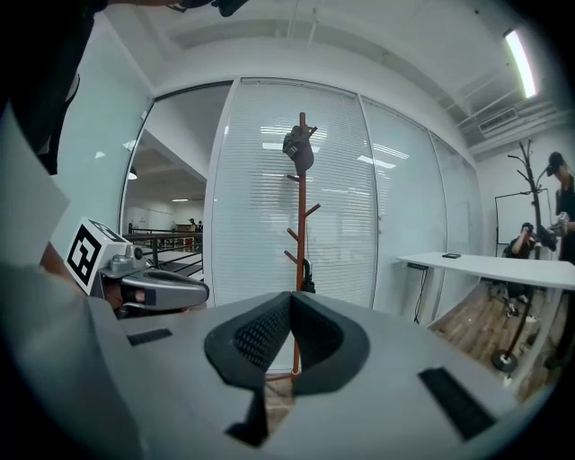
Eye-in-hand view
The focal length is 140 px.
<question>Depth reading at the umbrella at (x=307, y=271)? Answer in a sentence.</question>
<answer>The distance between the lens and the umbrella at (x=307, y=271) is 547 millimetres.</answer>
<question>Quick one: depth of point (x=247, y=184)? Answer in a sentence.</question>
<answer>As far as I can tell, point (x=247, y=184) is 759 millimetres from the camera.</answer>
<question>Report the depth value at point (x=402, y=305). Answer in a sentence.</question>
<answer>The distance between the lens and point (x=402, y=305) is 832 millimetres.</answer>
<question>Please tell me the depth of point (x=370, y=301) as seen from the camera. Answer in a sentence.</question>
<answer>The distance from the camera to point (x=370, y=301) is 812 millimetres.</answer>
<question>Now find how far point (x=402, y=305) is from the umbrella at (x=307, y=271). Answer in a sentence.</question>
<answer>In the real scene, the umbrella at (x=307, y=271) and point (x=402, y=305) are separated by 1020 millimetres, point to point.</answer>
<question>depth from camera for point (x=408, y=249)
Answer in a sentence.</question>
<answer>Along the camera's viewing axis, point (x=408, y=249) is 844 millimetres out.</answer>
